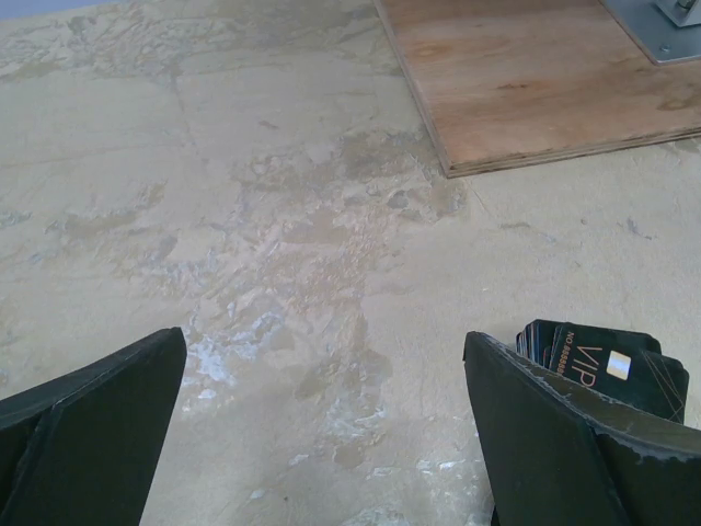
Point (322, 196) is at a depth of 290 mm.
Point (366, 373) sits 233 mm from the camera.
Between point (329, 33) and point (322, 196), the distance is 165 mm.
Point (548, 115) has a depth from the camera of 309 mm.
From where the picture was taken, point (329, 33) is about 375 mm away.
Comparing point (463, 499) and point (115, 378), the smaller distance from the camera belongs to point (115, 378).
